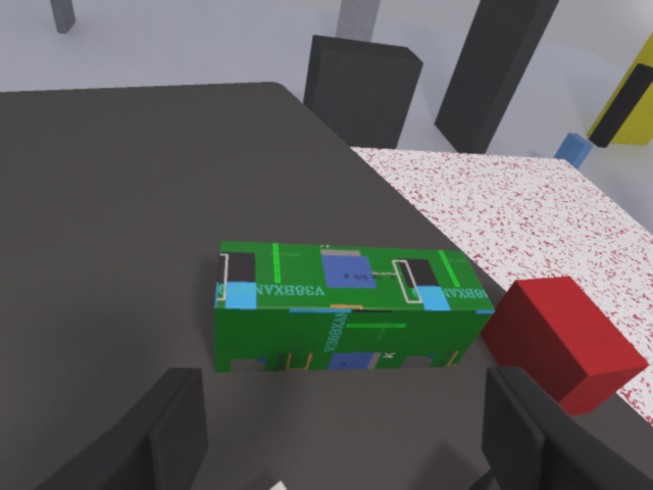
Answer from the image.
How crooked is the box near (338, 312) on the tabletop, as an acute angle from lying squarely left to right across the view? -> 8°
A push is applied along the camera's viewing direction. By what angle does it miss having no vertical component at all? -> 41°
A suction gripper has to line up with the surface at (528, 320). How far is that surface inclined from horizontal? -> 90°
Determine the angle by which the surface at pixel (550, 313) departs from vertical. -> 89°
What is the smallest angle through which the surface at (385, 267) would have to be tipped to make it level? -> 0°
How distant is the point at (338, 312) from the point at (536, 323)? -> 13 centimeters
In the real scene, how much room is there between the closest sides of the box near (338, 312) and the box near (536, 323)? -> 3 centimeters
